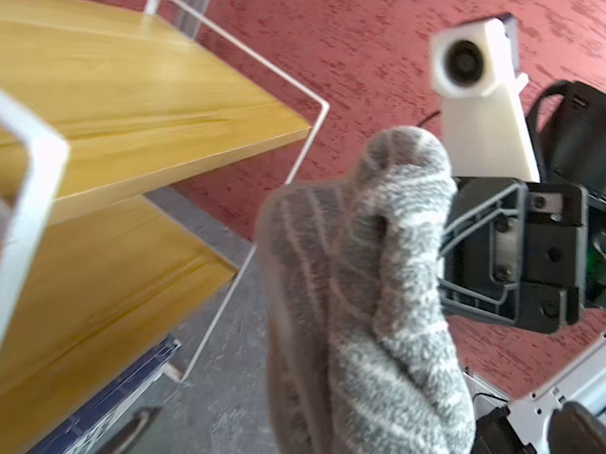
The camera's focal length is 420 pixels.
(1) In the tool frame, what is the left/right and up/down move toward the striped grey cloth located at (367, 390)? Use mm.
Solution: Right: 2 millimetres / down: 26 millimetres.
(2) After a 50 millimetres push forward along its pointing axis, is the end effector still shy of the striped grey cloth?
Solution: No.
